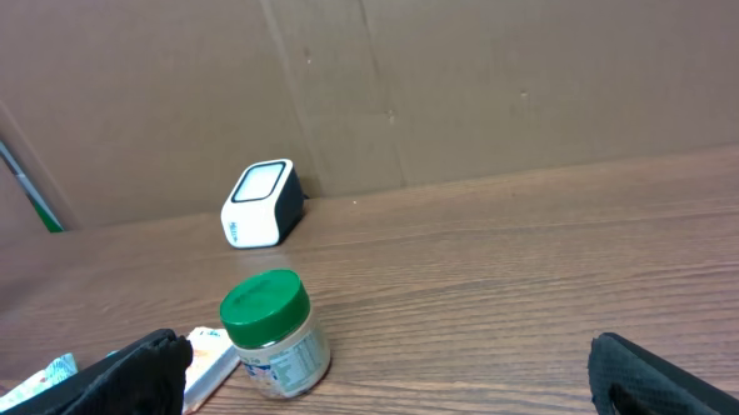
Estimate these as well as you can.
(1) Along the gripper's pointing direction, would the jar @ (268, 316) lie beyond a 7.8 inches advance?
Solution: No
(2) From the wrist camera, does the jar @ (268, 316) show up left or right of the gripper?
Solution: left
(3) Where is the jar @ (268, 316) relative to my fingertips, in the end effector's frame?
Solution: 3.7 inches to the left / 4.9 inches down / 6.2 inches forward
